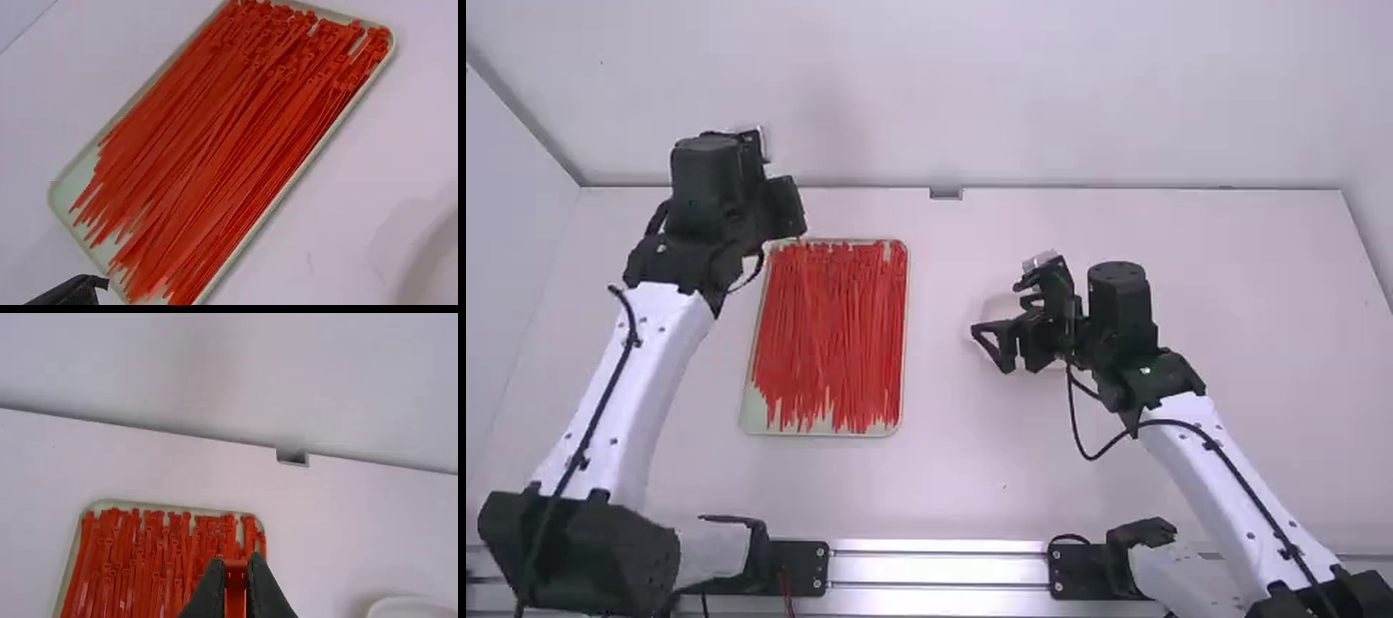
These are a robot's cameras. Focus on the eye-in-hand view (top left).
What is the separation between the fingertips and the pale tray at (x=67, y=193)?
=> Approximately 0.441 metres.
